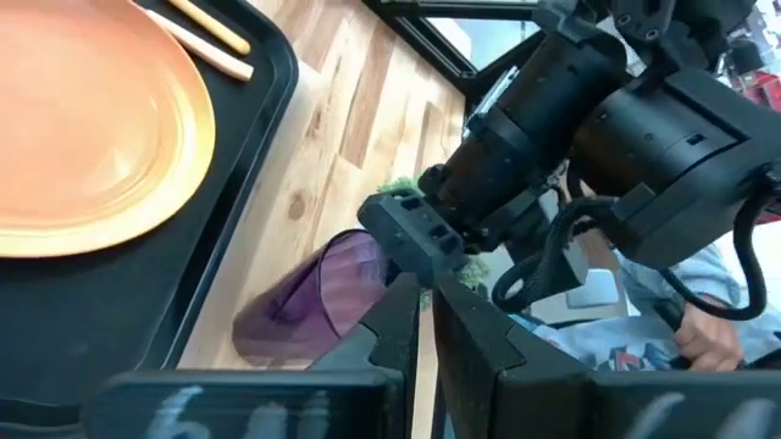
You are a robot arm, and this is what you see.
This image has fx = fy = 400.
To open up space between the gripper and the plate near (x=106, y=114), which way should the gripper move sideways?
Right
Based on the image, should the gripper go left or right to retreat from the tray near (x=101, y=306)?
Right
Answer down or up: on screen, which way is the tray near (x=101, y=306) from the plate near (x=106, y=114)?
Down
